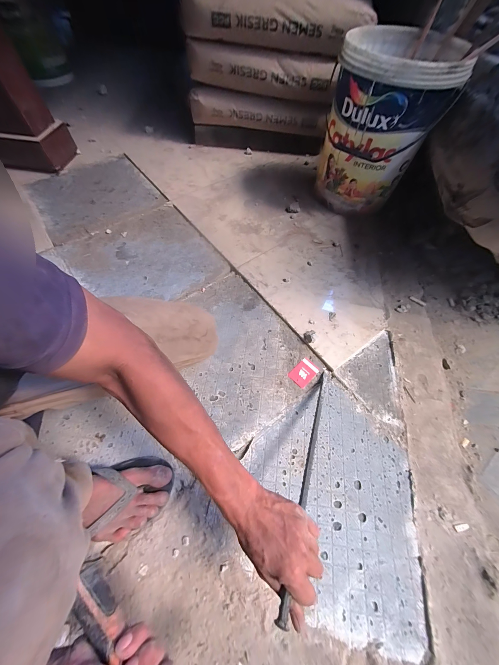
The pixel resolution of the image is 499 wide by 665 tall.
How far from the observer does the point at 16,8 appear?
105.6cm

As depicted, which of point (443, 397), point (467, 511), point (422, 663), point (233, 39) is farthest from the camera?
point (233, 39)

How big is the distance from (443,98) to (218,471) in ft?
2.942

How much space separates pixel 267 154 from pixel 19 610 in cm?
126.1

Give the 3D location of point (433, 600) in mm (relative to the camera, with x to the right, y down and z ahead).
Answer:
(295, 430, 390)

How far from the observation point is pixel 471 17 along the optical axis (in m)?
0.589

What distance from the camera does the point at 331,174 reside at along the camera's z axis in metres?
0.764

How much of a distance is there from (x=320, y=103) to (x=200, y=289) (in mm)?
798

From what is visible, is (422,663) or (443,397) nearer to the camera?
(422,663)

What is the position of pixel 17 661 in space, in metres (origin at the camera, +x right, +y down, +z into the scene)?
(-0.095, 0.135, 0.099)

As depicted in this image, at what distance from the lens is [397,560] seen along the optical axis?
1.361ft

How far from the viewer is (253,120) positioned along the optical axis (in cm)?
92.3

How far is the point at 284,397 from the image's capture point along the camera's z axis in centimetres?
54.5

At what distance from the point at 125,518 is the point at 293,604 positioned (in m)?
0.286

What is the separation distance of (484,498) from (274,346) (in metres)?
0.523

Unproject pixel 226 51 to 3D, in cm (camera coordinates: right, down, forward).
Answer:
(-7.5, -93.4, 80.7)

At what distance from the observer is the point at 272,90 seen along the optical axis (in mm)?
837

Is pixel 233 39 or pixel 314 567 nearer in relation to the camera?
pixel 314 567

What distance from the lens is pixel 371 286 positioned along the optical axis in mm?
691

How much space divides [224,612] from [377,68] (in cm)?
107.8

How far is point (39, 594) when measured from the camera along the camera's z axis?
11.1cm

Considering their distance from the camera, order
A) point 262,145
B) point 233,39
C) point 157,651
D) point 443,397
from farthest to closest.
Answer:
point 262,145
point 233,39
point 443,397
point 157,651

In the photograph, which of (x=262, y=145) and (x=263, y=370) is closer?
(x=263, y=370)
